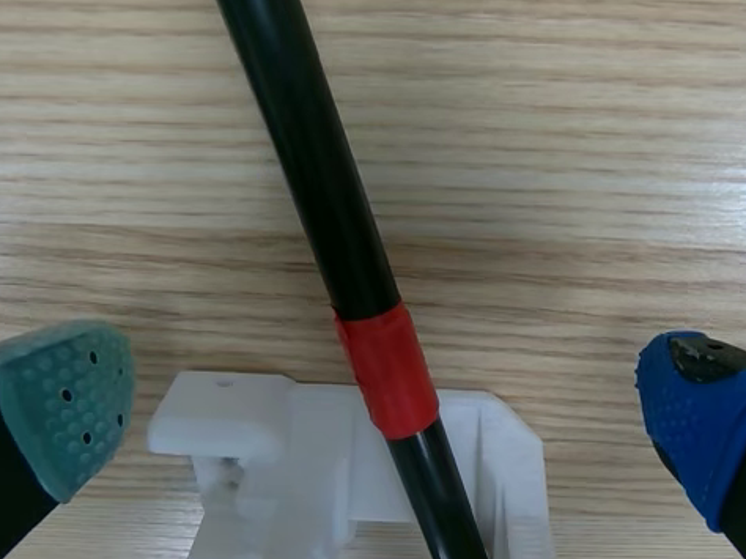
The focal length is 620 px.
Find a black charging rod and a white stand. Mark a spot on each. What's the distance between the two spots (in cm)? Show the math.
Black charging rod: at (310, 177), depth ≈ 10.1 cm
White stand: at (284, 499), depth ≈ 13.4 cm
Offset across the image ≈ 6.3 cm
Depth offset = 13.4 - 10.1 = 3.3 cm
Straight-line distance = √(offset across the image² + depth offset²) = √(6.3² + 3.3²) = 7.1 cm
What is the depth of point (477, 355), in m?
0.152
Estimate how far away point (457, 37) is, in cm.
11.4
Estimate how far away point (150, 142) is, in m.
0.125
